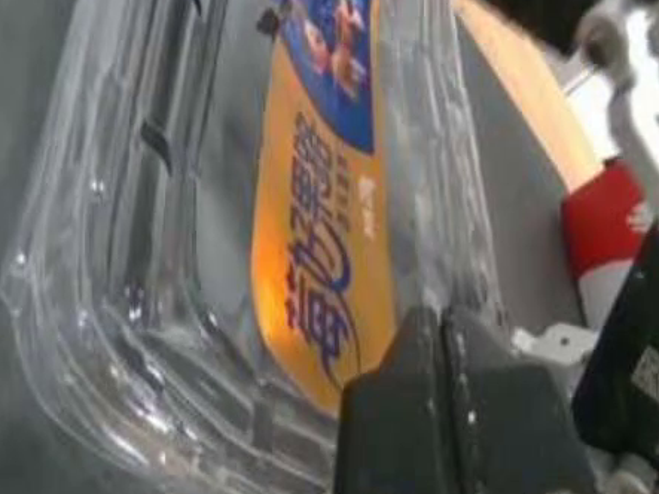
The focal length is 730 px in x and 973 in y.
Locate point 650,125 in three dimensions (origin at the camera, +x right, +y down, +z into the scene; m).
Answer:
(0.055, -0.016, 0.121)

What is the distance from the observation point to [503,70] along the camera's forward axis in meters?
0.56

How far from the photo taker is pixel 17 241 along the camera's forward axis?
0.414 ft

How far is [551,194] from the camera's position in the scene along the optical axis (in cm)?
53.5

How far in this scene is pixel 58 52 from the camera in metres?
0.16

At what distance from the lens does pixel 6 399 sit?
0.370 ft

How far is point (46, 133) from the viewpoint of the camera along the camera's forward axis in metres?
0.14

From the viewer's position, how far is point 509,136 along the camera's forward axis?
485 millimetres

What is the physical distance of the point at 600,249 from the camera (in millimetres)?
473

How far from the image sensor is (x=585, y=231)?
494 mm
